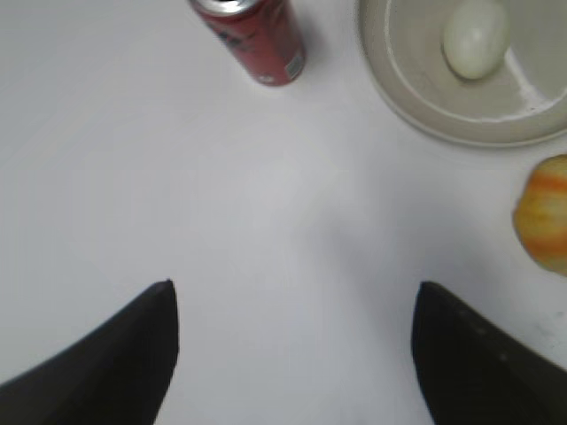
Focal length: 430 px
Shift needed to aim at the egg at column 477, row 30, excluding any forward motion?
Right 0.141 m / up 0.072 m

What's the left-right separation from the fingertips to the red can?
Left 0.019 m

How far does the camera sit from the egg at column 477, row 30?
About 0.329 m

Homework: in the wrist camera image, how far above or below the gripper axis is the red can?
Up 0.072 m

